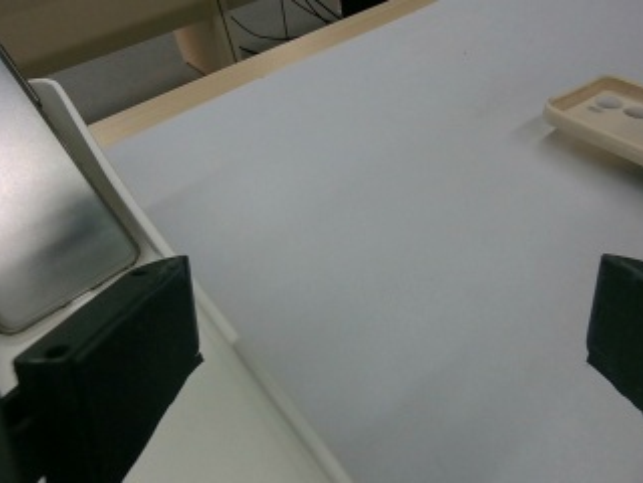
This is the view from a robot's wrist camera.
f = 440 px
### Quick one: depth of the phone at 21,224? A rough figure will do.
23 centimetres.

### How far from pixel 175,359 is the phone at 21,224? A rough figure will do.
19 centimetres.

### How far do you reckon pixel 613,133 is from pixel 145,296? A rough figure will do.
32 centimetres.

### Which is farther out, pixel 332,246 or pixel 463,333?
Pixel 332,246.

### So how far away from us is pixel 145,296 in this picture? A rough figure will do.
8 centimetres.

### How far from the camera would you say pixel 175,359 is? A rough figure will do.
9 centimetres.

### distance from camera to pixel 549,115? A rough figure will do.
30 centimetres.

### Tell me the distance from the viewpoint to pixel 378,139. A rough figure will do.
33 centimetres.

